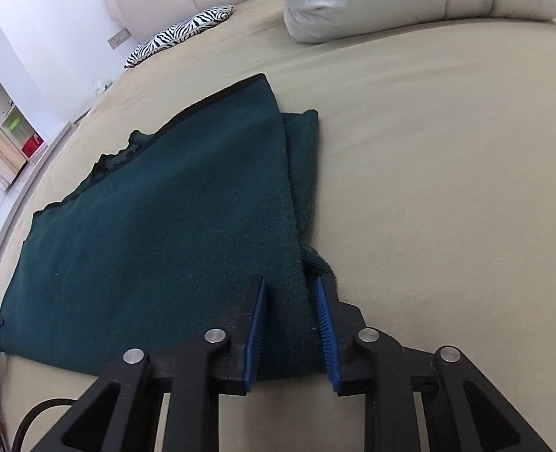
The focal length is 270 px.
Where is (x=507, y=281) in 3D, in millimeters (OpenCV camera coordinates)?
(119, 31, 102)

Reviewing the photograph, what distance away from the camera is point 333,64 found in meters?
0.286

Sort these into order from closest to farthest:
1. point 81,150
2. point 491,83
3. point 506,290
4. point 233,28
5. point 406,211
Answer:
point 506,290, point 406,211, point 491,83, point 81,150, point 233,28

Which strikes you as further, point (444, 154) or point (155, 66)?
point (155, 66)

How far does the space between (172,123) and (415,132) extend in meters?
0.255

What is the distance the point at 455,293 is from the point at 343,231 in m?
0.074

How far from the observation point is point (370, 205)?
16.0cm

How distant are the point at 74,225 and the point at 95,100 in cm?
183.4

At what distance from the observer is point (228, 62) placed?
433 mm

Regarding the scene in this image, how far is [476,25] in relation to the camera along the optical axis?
0.813 ft

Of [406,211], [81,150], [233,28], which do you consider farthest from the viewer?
[233,28]

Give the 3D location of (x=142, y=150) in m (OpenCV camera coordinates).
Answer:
(-0.162, -0.088, 0.287)

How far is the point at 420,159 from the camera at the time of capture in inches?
6.52

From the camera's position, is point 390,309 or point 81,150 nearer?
point 390,309

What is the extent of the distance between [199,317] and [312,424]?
0.269 feet

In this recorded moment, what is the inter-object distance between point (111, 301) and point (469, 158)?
27.7 cm

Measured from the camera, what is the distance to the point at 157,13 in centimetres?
112.3

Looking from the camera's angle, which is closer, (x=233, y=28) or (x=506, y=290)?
(x=506, y=290)

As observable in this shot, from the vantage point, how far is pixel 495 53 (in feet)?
0.660

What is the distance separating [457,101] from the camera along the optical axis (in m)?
0.184

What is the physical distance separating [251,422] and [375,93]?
27.3cm

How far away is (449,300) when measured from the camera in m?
0.112

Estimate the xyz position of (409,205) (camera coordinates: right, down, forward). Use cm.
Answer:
(7.8, -1.2, 15.0)
